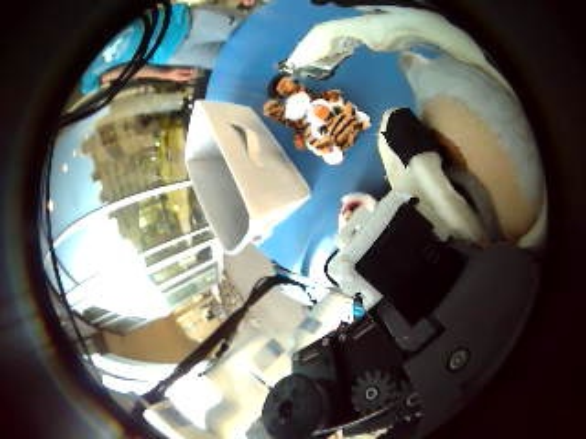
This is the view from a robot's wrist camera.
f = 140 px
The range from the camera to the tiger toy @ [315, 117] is 0.173 m.
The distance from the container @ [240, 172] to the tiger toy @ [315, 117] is 0.139 m.
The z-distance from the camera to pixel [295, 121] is 0.213 m.
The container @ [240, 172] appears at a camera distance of 0.202 m.
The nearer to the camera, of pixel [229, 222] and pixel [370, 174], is pixel [370, 174].
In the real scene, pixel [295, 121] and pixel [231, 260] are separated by 3.460 m, point to point.
